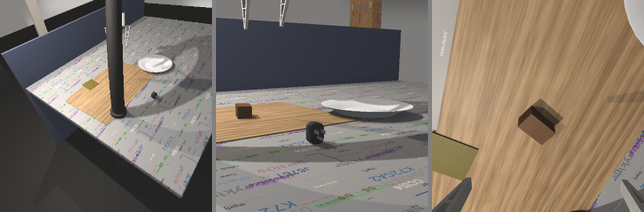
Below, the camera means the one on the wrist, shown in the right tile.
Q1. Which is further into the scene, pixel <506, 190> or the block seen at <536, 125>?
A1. pixel <506, 190>

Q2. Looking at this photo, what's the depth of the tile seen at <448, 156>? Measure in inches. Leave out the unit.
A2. 15.2

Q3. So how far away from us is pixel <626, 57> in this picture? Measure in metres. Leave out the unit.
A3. 0.315

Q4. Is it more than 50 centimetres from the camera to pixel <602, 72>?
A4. No.

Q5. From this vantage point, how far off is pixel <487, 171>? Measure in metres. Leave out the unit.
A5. 0.407

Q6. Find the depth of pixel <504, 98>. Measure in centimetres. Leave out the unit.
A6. 34.1

